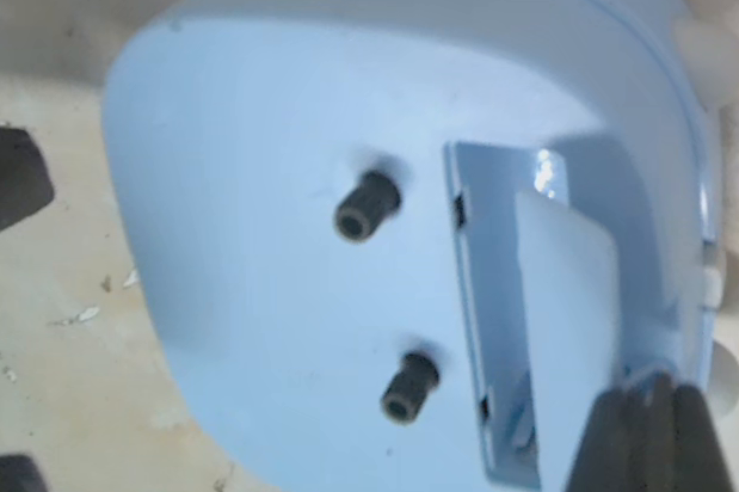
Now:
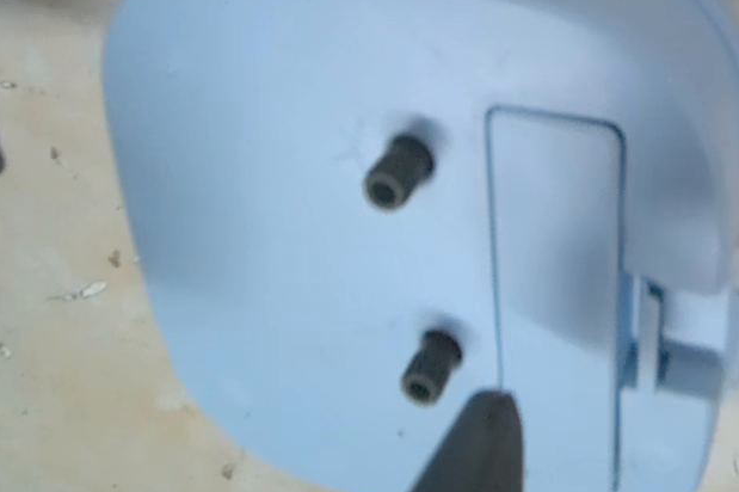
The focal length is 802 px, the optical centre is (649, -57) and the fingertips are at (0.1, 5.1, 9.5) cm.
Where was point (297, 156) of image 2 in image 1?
[276, 194]
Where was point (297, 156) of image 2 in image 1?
[276, 194]
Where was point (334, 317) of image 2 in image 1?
[317, 341]
